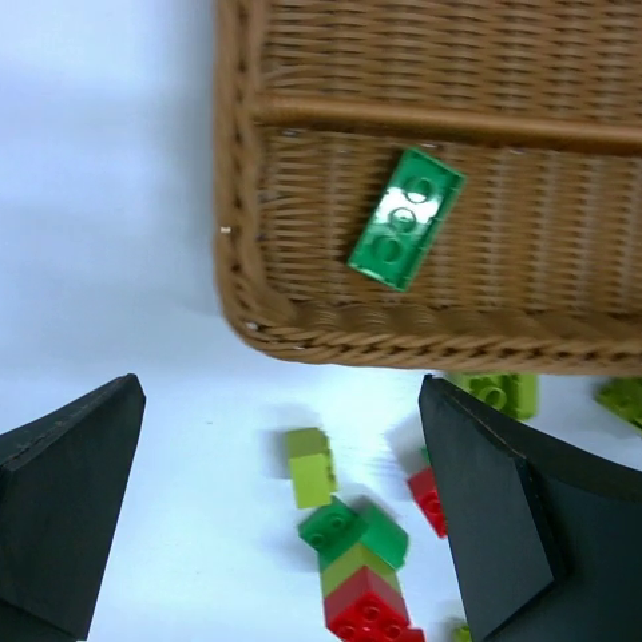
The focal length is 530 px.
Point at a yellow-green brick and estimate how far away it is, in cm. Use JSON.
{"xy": [308, 451], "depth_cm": 28.3}
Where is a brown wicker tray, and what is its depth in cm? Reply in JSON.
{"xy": [575, 257], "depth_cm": 28.4}
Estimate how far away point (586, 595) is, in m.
0.07
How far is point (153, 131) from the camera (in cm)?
25.9
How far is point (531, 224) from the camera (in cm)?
27.8
